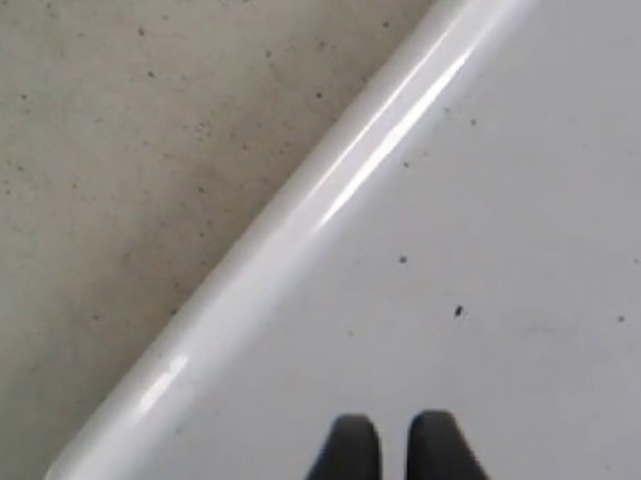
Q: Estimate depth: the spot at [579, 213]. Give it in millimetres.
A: approximately 230 mm
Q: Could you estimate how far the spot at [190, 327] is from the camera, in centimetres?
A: approximately 25.1 cm
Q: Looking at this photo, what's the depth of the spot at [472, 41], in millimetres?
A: approximately 229 mm
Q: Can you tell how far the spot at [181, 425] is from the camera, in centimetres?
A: approximately 25.9 cm
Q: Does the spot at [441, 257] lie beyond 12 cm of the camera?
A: yes
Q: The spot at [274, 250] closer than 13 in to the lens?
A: yes
